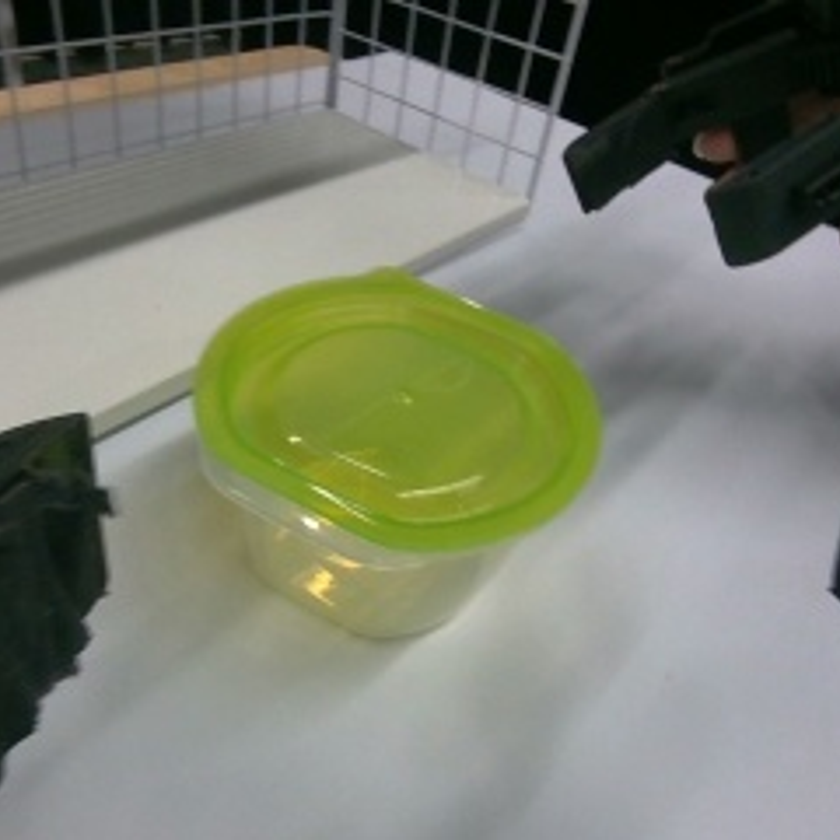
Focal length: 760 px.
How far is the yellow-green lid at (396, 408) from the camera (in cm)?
20.1
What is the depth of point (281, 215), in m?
0.364
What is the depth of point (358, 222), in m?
0.371
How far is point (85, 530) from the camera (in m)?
0.081
